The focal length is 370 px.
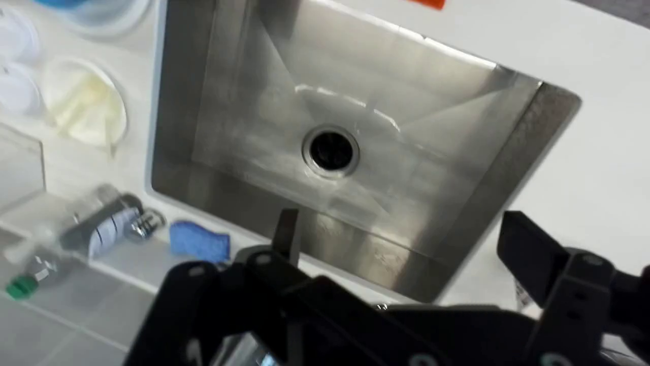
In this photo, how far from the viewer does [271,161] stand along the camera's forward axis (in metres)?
0.787

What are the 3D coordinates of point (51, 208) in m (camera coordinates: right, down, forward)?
(-0.581, 0.051, 0.783)

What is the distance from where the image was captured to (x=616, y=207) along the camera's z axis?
0.486 metres

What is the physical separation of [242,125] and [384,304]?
0.442 meters

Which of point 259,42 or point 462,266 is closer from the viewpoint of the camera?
point 462,266

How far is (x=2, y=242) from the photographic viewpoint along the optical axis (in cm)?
76.5

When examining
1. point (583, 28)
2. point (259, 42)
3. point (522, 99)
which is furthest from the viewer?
point (259, 42)

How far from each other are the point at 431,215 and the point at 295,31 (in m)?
0.435

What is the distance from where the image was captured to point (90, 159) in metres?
0.713

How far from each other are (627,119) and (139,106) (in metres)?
0.700

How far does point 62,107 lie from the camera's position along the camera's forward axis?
66.5 centimetres

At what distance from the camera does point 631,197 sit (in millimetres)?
476

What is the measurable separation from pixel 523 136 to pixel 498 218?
0.505 ft

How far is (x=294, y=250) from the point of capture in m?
0.136

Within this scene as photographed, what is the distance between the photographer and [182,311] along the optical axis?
91mm

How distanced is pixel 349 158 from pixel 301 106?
13.9 cm

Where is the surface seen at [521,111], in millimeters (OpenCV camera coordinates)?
(325, -122, 625)

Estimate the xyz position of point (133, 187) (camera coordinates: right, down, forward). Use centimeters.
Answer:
(-37.6, 0.6, 72.2)

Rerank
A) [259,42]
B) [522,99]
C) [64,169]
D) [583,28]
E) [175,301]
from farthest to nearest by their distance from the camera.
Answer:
1. [64,169]
2. [259,42]
3. [522,99]
4. [583,28]
5. [175,301]

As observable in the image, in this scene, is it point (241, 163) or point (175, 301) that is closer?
point (175, 301)

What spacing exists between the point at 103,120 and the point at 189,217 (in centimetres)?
22.7

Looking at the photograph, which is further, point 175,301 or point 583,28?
point 583,28

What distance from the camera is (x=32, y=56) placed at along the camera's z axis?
0.624 m
